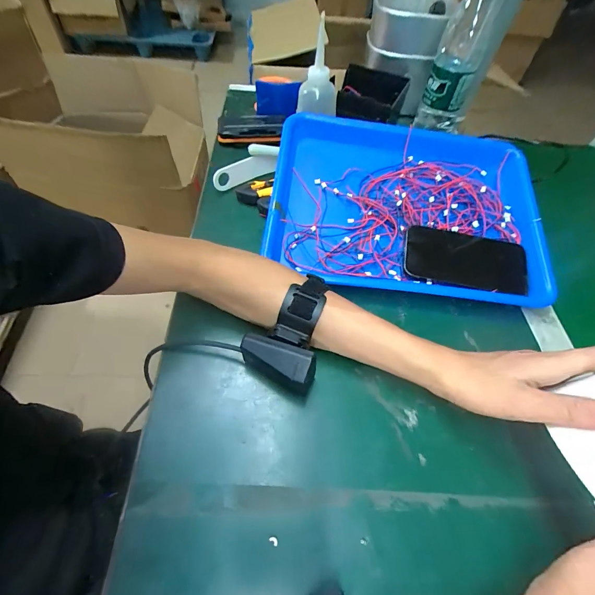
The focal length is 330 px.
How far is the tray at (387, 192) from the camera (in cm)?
41.7
